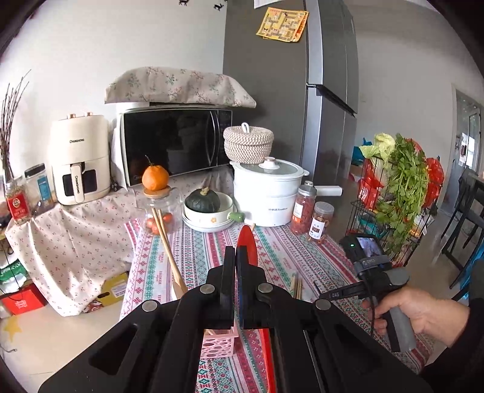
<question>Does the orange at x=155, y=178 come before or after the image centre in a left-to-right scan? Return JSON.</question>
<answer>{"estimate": "before"}</answer>
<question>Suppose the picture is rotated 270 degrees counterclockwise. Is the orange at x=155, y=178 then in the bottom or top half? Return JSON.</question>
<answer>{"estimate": "top"}</answer>
